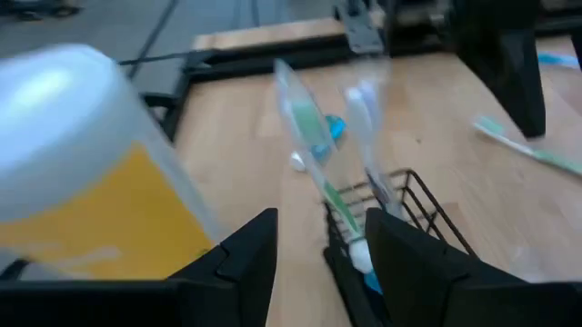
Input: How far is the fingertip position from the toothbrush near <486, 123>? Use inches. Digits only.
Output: 13.6
